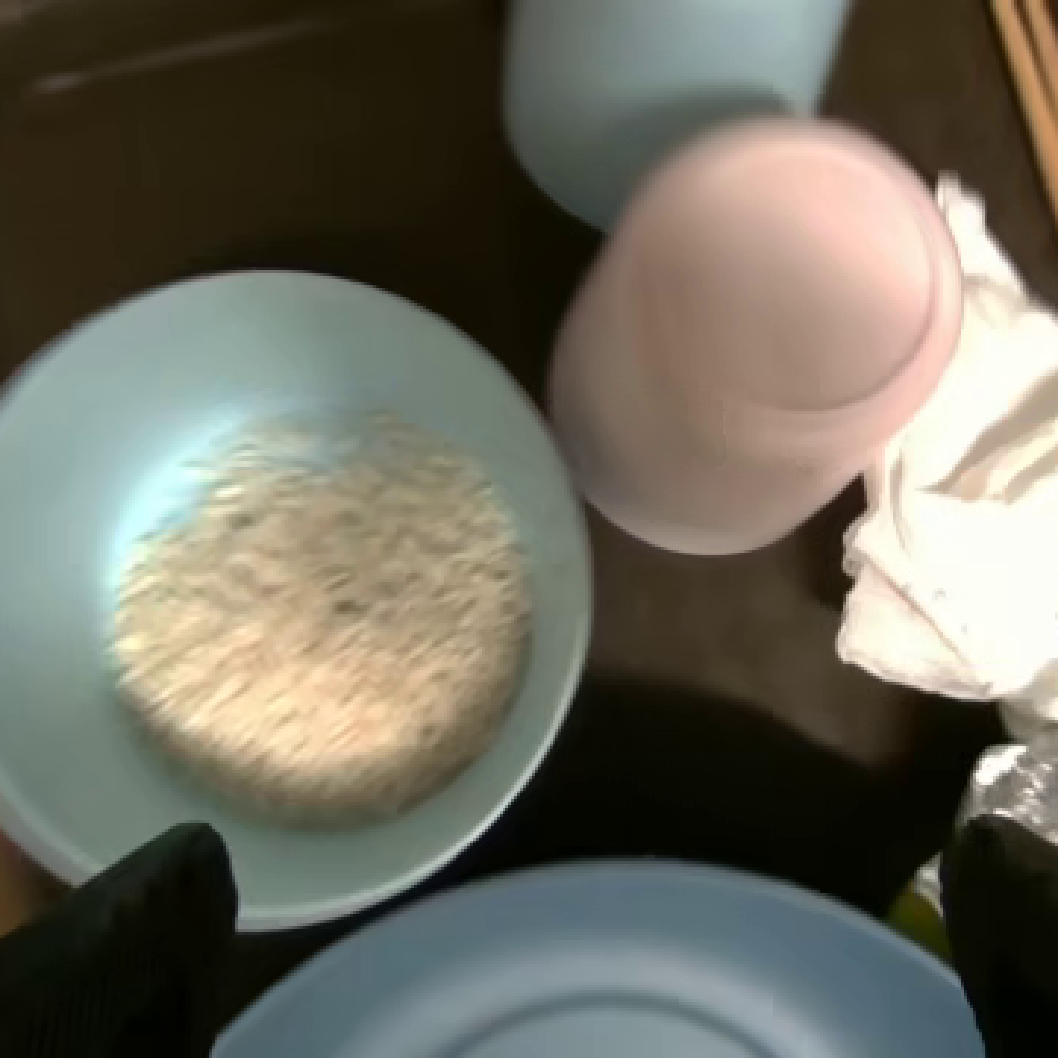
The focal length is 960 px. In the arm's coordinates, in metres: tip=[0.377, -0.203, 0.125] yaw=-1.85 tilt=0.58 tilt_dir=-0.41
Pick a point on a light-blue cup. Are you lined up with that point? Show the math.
Light-blue cup: at (633, 72)
Going straight down, the gripper lands at: (549, 767)
Error right in the picture ≈ 0.014 m
Error up in the picture ≈ 0.127 m
Picture right, in the arm's axes = (cos(yaw), sin(yaw)) = (cos(-1.85), sin(-1.85)) = (-0.276, -0.961)
Picture up, in the arm's axes = (-sin(yaw), cos(yaw)) = (0.961, -0.276)
Move = error right × picture right + error up × picture up = 0.014 × (-0.276, -0.961) + 0.127 × (0.961, -0.276) = (0.118, -0.049) m
Target = tip + move = (0.377, -0.203) + (0.118, -0.049) = (0.495, -0.252) m
Length of the move = √(0.118² + (-0.049)²) = 0.128 m
Lined up (within 0.02 m)? 0.128 ≥ 0.02, so no
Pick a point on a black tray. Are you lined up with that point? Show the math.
Black tray: at (145, 142)
Going straight down, the gripper lands at: (549, 767)
Error right in the picture ≈ -0.097 m
Error up in the picture ≈ 0.142 m
Picture right, in the arm's axes = (cos(yaw), sin(yaw)) = (cos(-1.85), sin(-1.85)) = (-0.276, -0.961)
Picture up, in the arm's axes = (-sin(yaw), cos(yaw)) = (0.961, -0.276)
Move = error right × picture right + error up × picture up = -0.097 × (-0.276, -0.961) + 0.142 × (0.961, -0.276) = (0.163, 0.054) m
Target = tip + move = (0.377, -0.203) + (0.163, 0.054) = (0.540, -0.149) m
Length of the move = √(0.163² + 0.054²) = 0.172 m
Lined up (within 0.02 m)? 0.172 ≥ 0.02, so no
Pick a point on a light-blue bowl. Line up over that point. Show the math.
Light-blue bowl: at (227, 351)
Going straight down, the gripper lands at: (549, 767)
Error right in the picture ≈ -0.065 m
Error up in the picture ≈ 0.081 m
Picture right, in the arm's axes = (cos(yaw), sin(yaw)) = (cos(-1.85), sin(-1.85)) = (-0.276, -0.961)
Picture up, in the arm's axes = (-sin(yaw), cos(yaw)) = (0.961, -0.276)
Move = error right × picture right + error up × picture up = -0.065 × (-0.276, -0.961) + 0.081 × (0.961, -0.276) = (0.096, 0.040) m
Target = tip + move = (0.377, -0.203) + (0.096, 0.040) = (0.473, -0.163) m
Length of the move = √(0.096² + 0.040²) = 0.104 m
Lined up before the move (within 0.02 m)? 0.104 ≥ 0.02, so no
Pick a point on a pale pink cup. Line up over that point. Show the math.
Pale pink cup: at (756, 339)
Going straight down, the gripper lands at: (549, 767)
Error right in the picture ≈ 0.030 m
Error up in the picture ≈ 0.069 m
Picture right, in the arm's axes = (cos(yaw), sin(yaw)) = (cos(-1.85), sin(-1.85)) = (-0.276, -0.961)
Picture up, in the arm's axes = (-sin(yaw), cos(yaw)) = (0.961, -0.276)
Move = error right × picture right + error up × picture up = 0.030 × (-0.276, -0.961) + 0.069 × (0.961, -0.276) = (0.058, -0.048) m
Target = tip + move = (0.377, -0.203) + (0.058, -0.048) = (0.435, -0.251) m
Length of the move = √(0.058² + (-0.048)²) = 0.075 m
Lined up before the move (within 0.02 m)? 0.075 ≥ 0.02, so no
